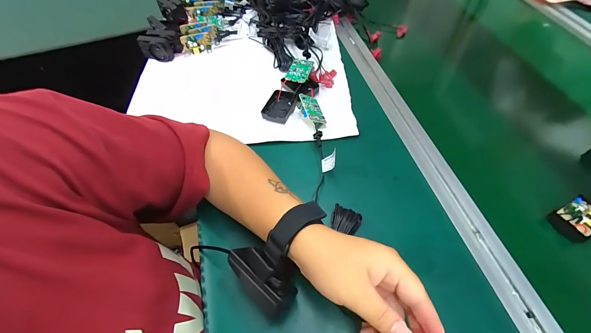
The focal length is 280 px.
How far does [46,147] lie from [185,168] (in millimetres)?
117

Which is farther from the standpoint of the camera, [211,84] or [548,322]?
[211,84]

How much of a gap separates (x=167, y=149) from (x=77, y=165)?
78mm

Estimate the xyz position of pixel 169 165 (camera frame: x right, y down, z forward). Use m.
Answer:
(-0.123, -0.001, 0.277)

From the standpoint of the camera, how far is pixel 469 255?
0.311 m

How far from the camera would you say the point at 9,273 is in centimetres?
16.1

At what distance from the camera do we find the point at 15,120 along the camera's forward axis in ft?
0.620

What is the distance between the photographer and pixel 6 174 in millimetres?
172

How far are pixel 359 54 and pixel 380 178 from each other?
0.279 meters

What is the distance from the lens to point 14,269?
0.163 m

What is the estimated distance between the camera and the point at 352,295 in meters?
0.221

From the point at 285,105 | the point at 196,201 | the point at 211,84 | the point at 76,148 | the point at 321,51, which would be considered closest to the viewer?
the point at 76,148

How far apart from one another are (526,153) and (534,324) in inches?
33.90

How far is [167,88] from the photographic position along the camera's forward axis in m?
0.608

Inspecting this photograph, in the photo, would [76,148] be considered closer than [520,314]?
Yes

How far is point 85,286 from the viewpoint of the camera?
0.192 meters

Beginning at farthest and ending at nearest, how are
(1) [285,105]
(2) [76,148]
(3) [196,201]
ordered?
(1) [285,105], (3) [196,201], (2) [76,148]

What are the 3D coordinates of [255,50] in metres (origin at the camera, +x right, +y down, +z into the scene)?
(-0.079, -0.229, 0.562)

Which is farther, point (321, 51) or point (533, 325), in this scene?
point (321, 51)

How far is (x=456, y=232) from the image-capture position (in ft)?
1.071

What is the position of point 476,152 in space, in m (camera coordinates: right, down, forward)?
(0.660, -0.051, 1.034)

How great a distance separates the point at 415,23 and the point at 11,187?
99.0 centimetres
